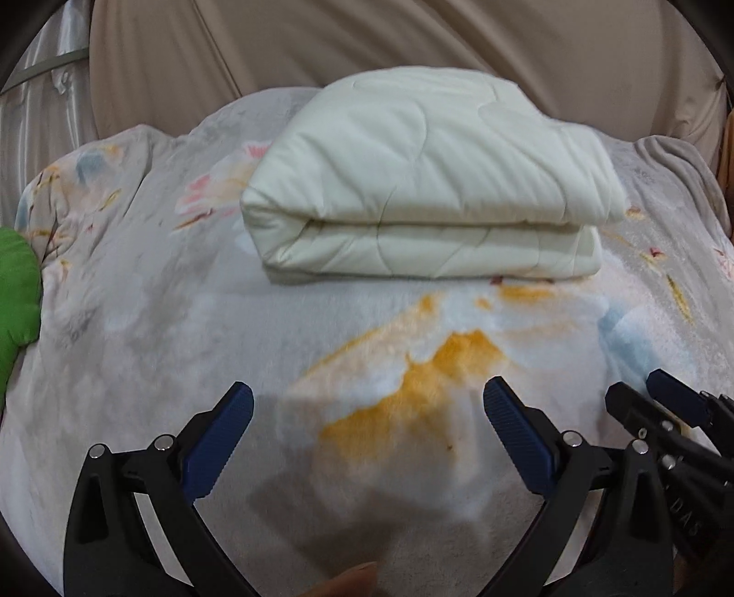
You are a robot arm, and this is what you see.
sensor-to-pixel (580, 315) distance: 5.8 in
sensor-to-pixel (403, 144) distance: 5.1 in
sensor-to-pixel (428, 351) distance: 5.5 in
